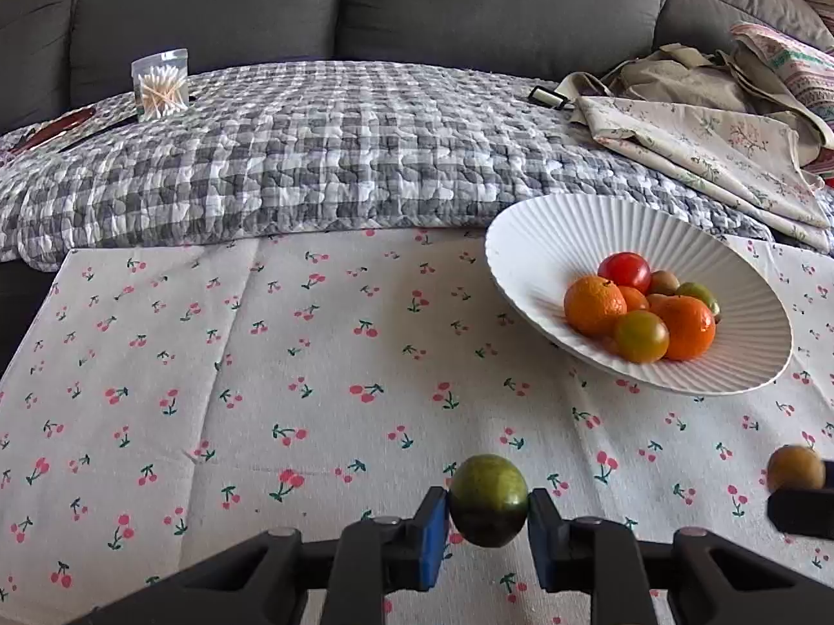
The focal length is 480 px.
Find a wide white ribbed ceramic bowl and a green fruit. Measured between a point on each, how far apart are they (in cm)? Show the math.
Wide white ribbed ceramic bowl: pixel (547, 242), depth ≈ 33.2 cm
Green fruit: pixel (489, 489), depth ≈ 14.4 cm
Gap in the image plane ≈ 14.0 cm
Depth gap = 33.2 − 14.4 = 18.8 cm
Total distance = √(gap in the image plane² + depth gap²) = √(14.0² + 18.8²) = 23.4 cm
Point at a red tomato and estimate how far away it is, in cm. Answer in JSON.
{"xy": [625, 267], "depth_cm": 30.9}
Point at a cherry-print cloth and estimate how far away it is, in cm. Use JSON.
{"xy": [184, 402], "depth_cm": 22.5}
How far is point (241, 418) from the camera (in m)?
0.225
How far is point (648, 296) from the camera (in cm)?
28.9
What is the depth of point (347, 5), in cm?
62.6
